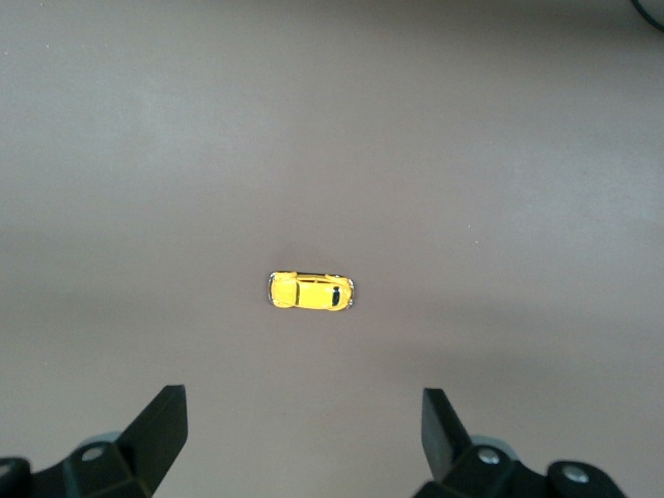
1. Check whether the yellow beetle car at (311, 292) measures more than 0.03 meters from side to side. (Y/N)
Y
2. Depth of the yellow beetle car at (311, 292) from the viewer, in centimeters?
Somewhere near 50.6 centimeters.
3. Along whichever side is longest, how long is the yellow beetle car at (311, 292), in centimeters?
Estimated 10.8 centimeters.
